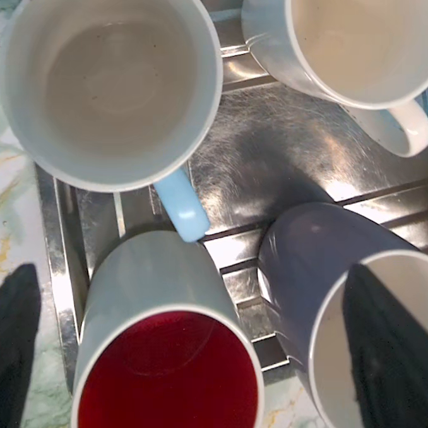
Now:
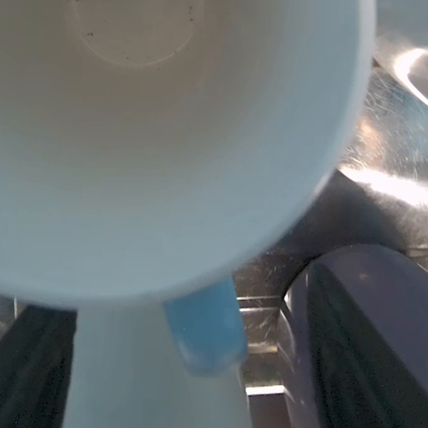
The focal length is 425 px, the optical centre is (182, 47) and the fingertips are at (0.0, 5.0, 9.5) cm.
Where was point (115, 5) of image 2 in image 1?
[109, 79]
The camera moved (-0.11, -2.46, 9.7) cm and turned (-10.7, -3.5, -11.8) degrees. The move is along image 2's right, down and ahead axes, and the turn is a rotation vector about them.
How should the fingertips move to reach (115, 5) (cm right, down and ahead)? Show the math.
Same point in image 1: (109, 79)
Lens distortion: small
Without the rotation = (109, 79) rotated by (10.7, 3.5, 11.8) degrees = (138, -13)
Disparity in x = 138 - 115 = 23 px
Pixels from centre = 138 - 182 = -44 px
Depth = (focal length * move right - pixels from centre * move ahead) / disparity = (425 * (-0.11) - (-44) * 9.7) / 23 = (-46.75 - (-426.8)) / 23 = 380.05 / 23 = 16.5 cm
Right of the camera = (x - centre x) * depth / focal length = (115 - 182) * 16.5 / 425 = -2.6 cm
Down from the camera = (y - centre y) * depth / focal length = (5 - 47) * 16.5 / 425 = -1.6 cm
Offset = (right, down, depth) - fingertips = (-2.6, -1.6, 16.5) - (0.0, 5.0, 9.5) = (-2.6, -6.6, 7.0) cm
Between the fingers? no
